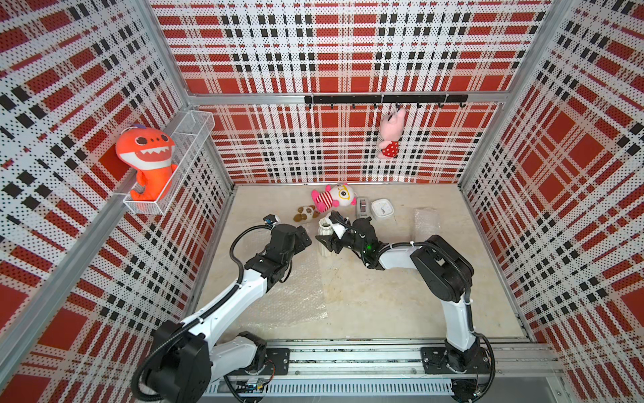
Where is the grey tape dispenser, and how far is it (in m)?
(364, 203), 1.090 m
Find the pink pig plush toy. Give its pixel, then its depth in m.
(392, 126), 0.926 m
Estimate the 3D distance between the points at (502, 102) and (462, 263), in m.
0.729
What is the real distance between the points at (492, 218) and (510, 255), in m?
0.176
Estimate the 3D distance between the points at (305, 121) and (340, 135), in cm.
16.2
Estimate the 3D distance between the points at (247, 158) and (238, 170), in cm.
8.7
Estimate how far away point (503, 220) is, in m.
0.983
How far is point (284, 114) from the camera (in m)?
0.988
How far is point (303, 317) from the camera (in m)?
0.830
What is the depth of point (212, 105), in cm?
95.3
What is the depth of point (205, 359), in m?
0.412
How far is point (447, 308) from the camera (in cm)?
58.4
